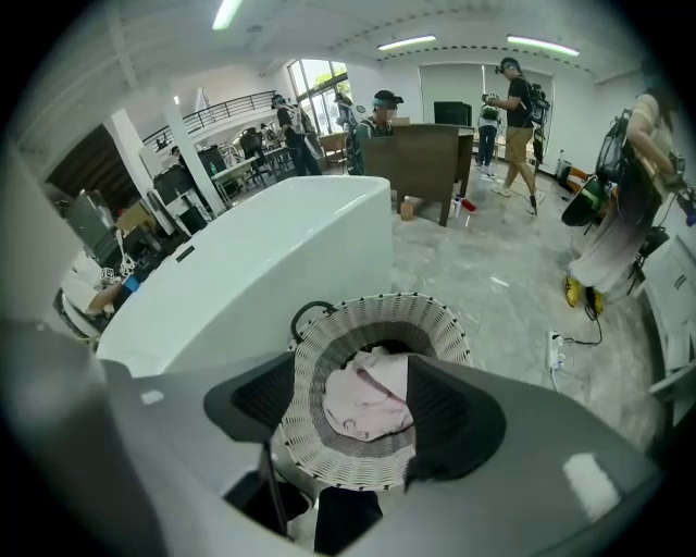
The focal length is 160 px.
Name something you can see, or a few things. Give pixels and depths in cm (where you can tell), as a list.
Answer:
- white bathtub [246, 272]
- woven white basket [380, 314]: 42.3 cm

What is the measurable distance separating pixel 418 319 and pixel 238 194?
337.0 centimetres

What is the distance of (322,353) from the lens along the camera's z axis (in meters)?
0.416

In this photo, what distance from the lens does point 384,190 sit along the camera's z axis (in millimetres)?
454

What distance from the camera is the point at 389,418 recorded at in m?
0.348

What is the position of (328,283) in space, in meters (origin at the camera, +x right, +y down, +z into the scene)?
(-0.061, 0.022, 0.425)

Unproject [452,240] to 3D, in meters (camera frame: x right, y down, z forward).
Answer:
(0.717, -0.241, 1.043)

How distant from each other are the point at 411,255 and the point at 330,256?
2.511 feet

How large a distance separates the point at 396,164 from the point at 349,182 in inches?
32.81

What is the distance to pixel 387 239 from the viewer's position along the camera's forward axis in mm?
590

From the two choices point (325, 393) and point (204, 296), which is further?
point (204, 296)

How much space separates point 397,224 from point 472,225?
0.630m

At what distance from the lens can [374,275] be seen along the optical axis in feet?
2.048

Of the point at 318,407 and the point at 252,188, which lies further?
the point at 252,188

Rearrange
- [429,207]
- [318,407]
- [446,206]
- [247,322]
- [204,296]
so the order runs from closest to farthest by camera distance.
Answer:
[247,322] → [318,407] → [204,296] → [446,206] → [429,207]

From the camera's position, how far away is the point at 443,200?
1.058m

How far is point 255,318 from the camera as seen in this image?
28.9cm

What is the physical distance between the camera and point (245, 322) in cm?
27.4
